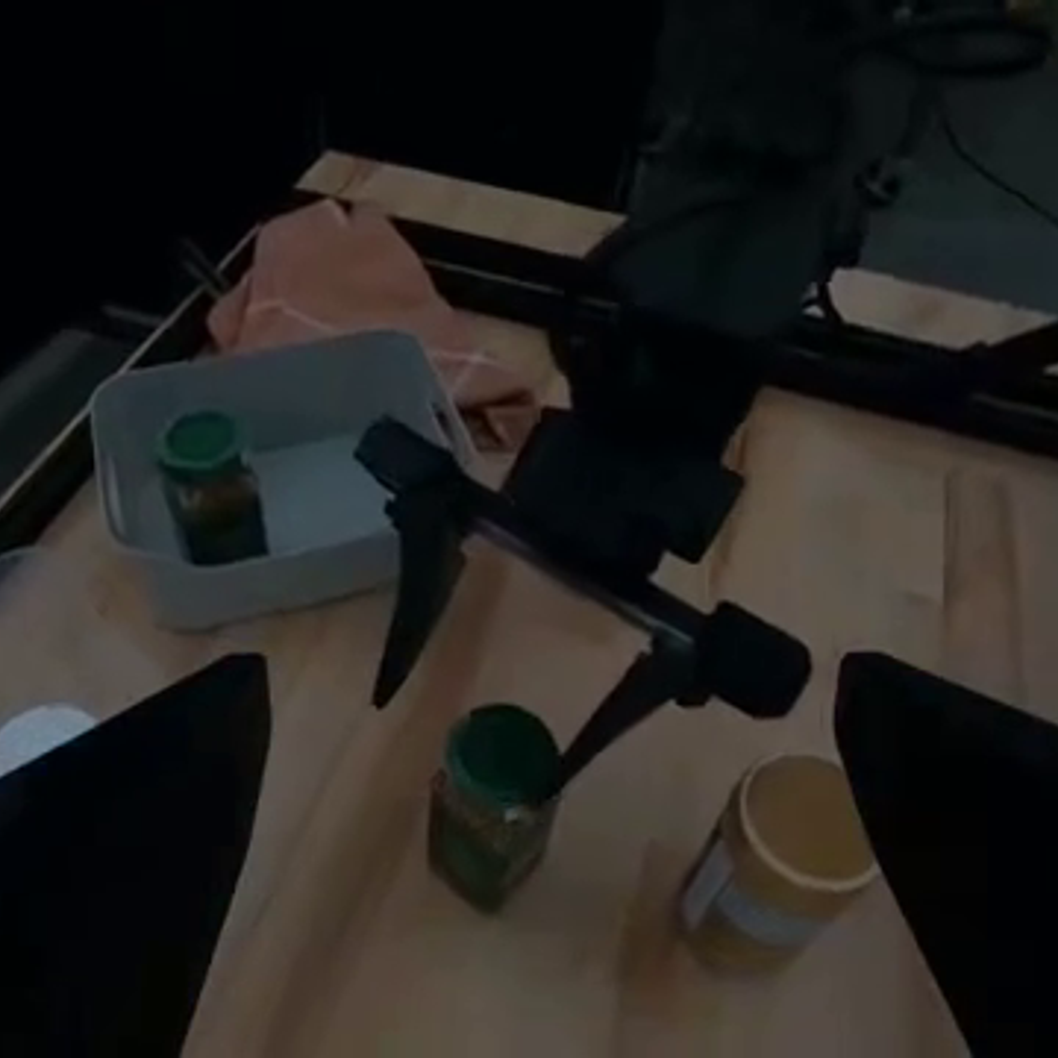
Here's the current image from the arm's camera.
Quick check: width of the lid located at <501, 750>? Answer in cm.
4 cm

Camera distance of the lid located at <501, 750>? Answer in cm.
37 cm

